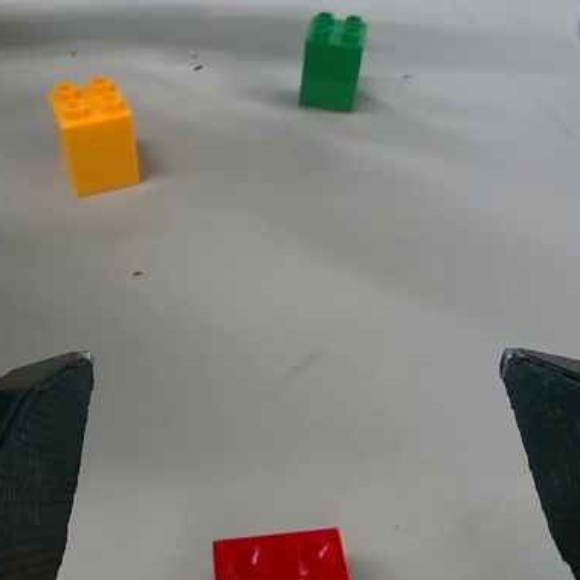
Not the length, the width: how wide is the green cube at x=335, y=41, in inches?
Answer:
1.1
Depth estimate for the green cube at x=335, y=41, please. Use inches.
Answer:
11.3
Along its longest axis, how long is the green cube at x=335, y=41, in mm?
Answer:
45
